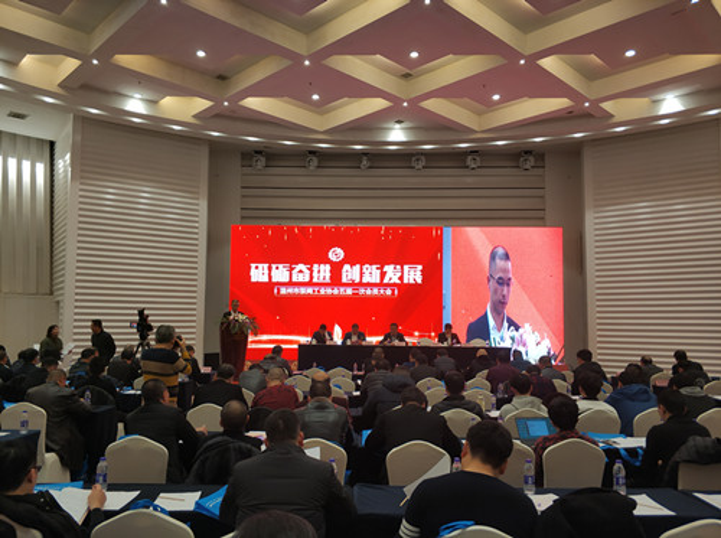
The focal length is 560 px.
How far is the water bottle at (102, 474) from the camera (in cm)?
319.9
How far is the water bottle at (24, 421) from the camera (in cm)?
517.1
